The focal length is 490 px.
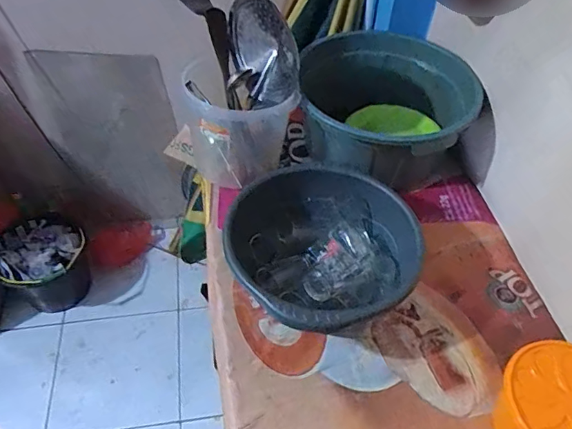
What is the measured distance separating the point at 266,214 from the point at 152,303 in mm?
917

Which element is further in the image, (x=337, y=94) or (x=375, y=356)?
(x=337, y=94)

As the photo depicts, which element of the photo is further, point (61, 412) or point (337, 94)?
point (61, 412)

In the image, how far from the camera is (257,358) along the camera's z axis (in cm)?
84.9

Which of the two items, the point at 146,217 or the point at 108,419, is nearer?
the point at 108,419

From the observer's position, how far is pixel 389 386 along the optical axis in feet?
2.721

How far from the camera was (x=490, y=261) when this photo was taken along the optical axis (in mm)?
1023

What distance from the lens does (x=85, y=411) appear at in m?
1.517

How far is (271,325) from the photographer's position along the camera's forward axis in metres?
0.896

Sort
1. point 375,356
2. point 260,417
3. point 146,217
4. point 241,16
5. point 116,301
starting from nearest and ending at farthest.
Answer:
1. point 260,417
2. point 375,356
3. point 241,16
4. point 116,301
5. point 146,217

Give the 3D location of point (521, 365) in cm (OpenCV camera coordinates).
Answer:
(36.2, 23.1, 74.7)

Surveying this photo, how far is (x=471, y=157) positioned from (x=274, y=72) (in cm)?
51.6

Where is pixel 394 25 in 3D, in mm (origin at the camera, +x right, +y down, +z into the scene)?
(299, -523, 1344)

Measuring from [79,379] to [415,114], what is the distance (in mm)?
1326

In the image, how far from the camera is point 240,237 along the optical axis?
101.3 centimetres

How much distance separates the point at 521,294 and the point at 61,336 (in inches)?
56.45

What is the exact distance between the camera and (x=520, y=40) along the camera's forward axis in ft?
3.161

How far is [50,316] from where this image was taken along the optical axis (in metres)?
1.680

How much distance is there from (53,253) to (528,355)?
1.371 metres

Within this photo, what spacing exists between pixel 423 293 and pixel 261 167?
1.636ft

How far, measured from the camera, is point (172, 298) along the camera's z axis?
1.763 m

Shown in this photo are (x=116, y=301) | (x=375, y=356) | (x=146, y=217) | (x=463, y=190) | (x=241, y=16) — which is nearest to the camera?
(x=375, y=356)

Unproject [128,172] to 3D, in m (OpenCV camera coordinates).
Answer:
(-0.597, -0.161, 1.847)
